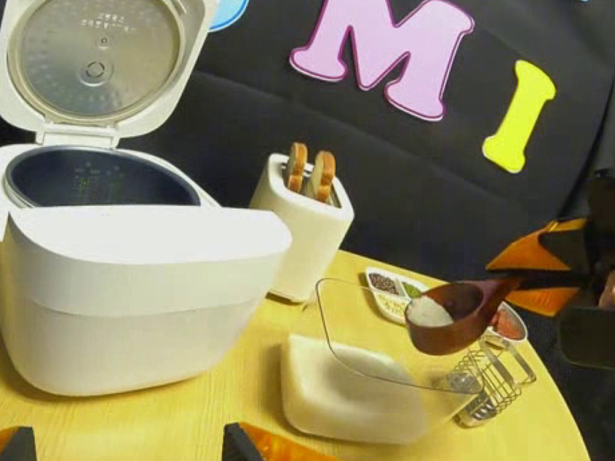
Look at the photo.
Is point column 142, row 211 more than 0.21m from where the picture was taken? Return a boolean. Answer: true
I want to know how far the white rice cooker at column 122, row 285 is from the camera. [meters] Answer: 0.242m
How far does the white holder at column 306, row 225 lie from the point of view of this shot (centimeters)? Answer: 54.9cm
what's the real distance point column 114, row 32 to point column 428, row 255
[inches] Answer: 33.1in
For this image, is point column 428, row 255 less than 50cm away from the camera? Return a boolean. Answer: false
